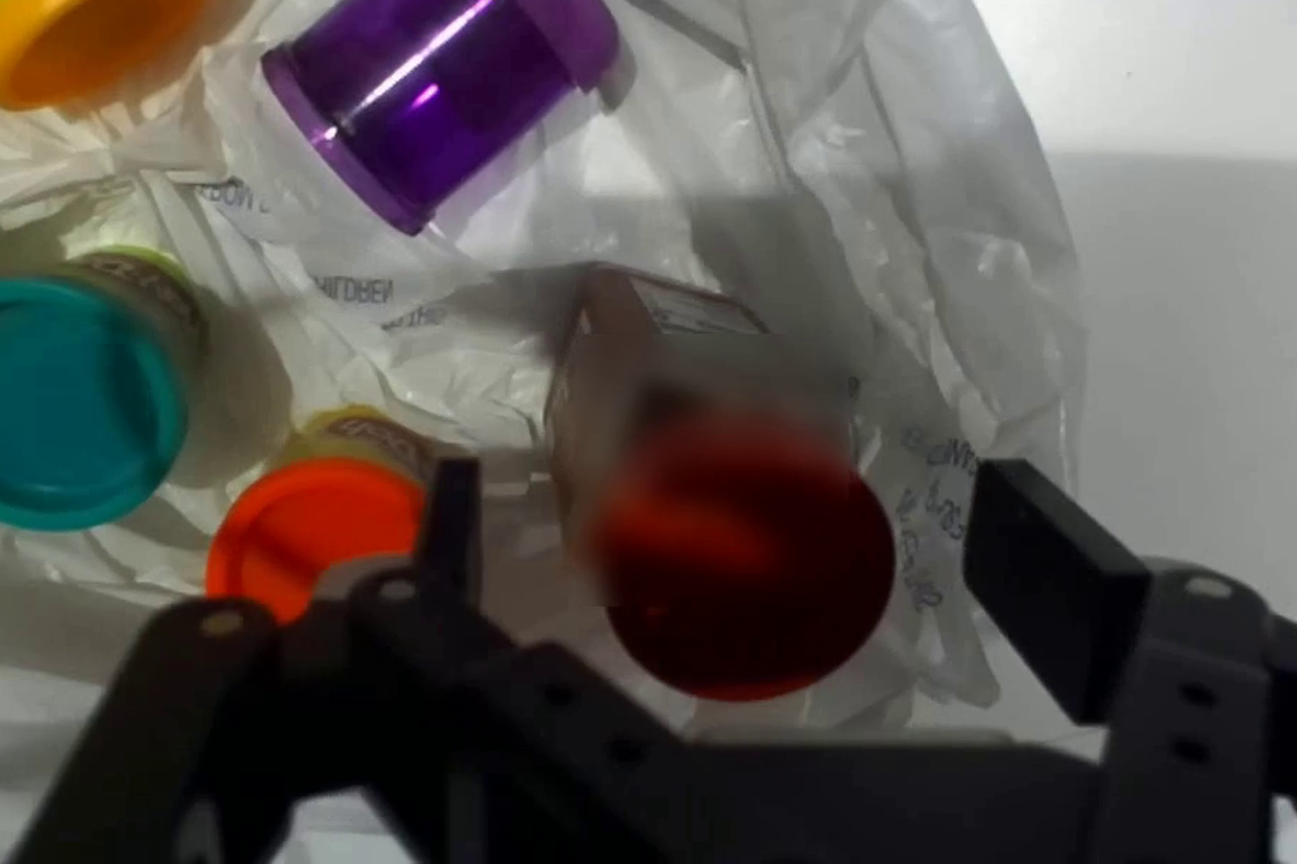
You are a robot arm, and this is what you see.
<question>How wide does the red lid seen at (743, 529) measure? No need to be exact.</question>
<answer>I'd put it at 4 cm.</answer>
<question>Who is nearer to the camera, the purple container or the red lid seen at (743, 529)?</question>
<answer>Closer: the red lid</answer>
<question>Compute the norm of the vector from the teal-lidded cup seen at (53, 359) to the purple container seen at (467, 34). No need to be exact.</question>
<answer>Estimated: 10 cm.</answer>
